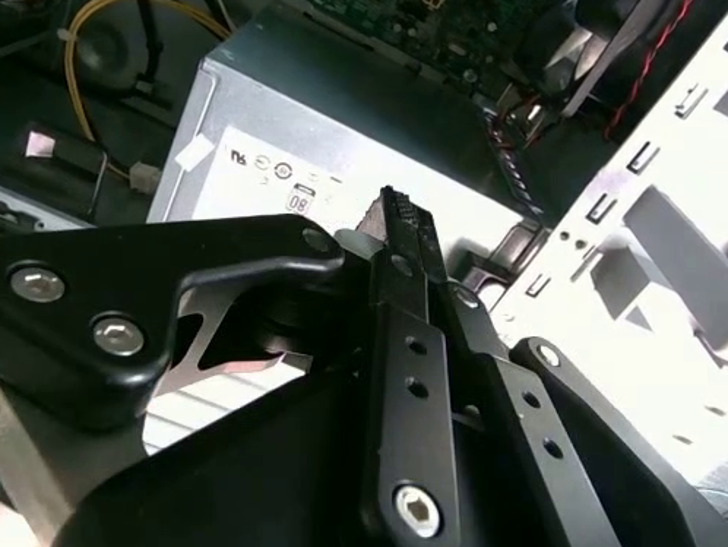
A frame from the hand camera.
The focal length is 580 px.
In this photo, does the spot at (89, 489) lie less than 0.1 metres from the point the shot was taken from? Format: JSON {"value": true}
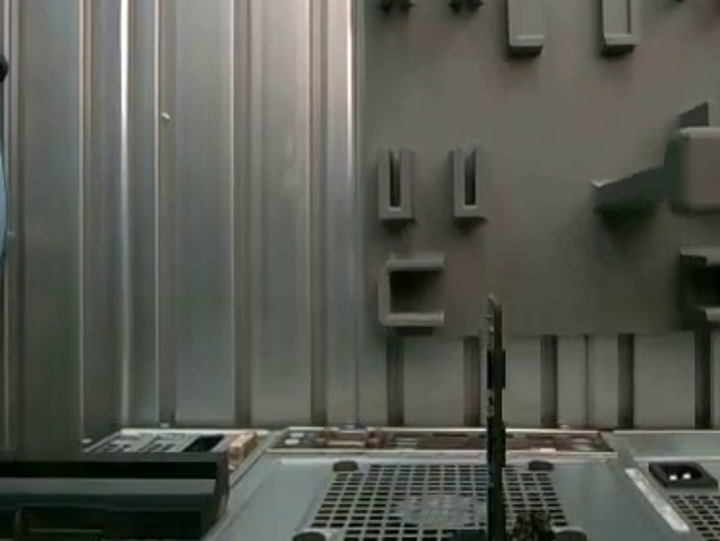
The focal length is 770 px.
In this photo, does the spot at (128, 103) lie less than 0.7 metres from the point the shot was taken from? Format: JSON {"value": true}
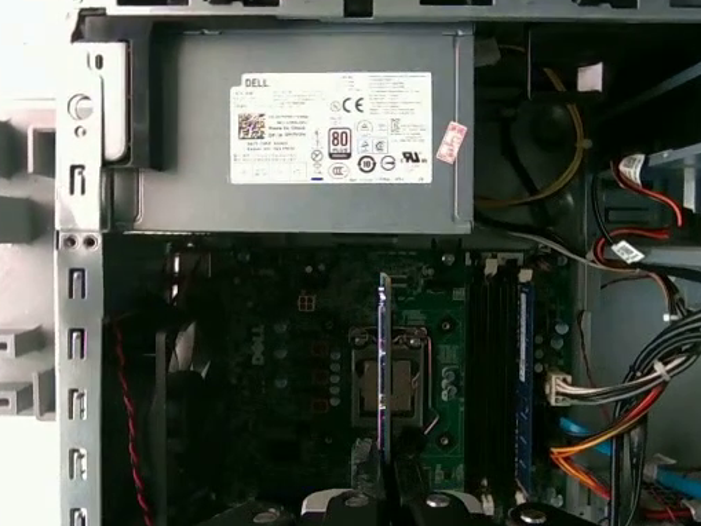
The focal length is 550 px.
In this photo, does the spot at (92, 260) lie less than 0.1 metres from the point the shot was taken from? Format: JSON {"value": false}
